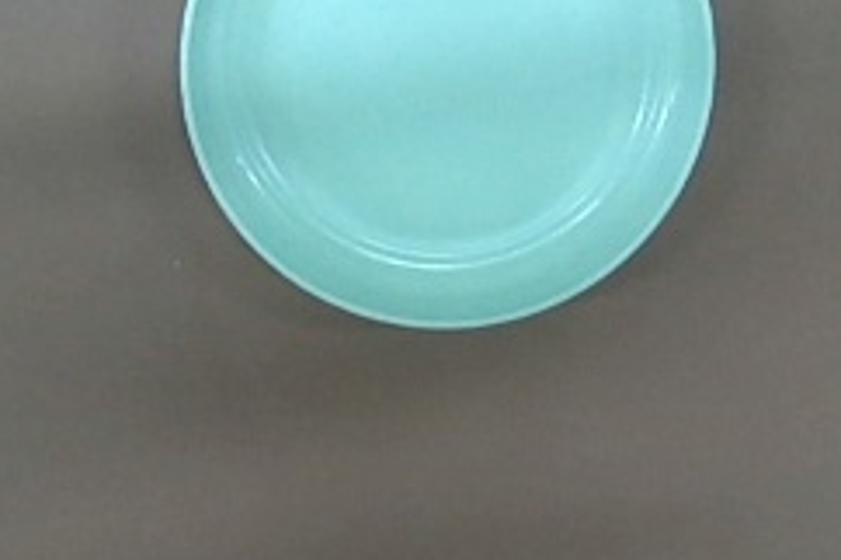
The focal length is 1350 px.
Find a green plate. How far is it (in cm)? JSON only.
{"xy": [443, 64], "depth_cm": 51.4}
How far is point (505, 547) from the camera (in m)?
0.577
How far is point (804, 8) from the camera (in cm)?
52.1
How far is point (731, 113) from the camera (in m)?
0.531
